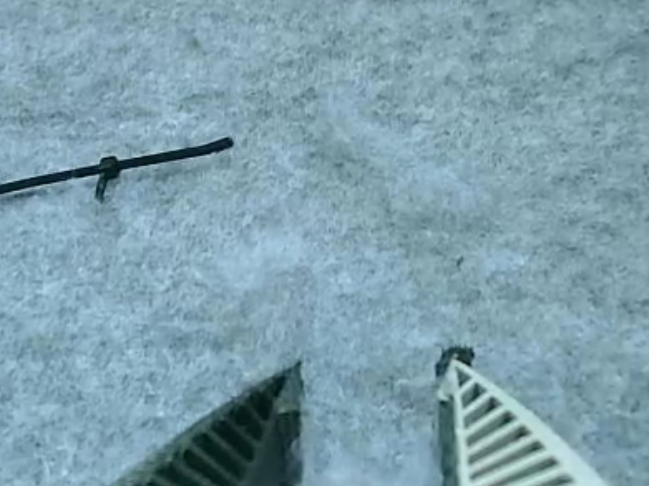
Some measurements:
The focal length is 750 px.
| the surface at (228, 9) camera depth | 0.216 m |
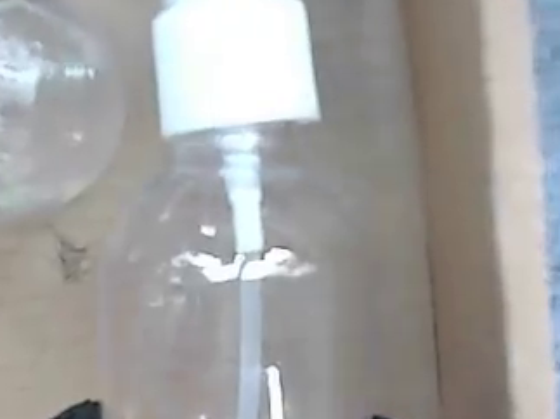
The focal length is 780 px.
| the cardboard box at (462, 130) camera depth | 0.105 m |
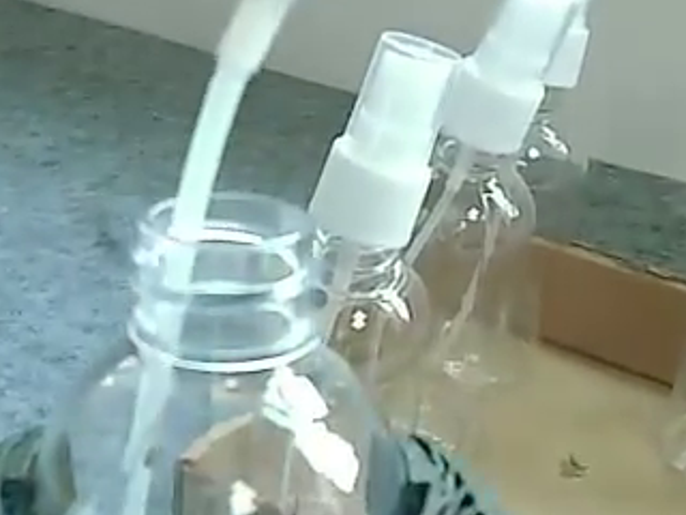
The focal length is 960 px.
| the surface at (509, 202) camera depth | 0.264 m |
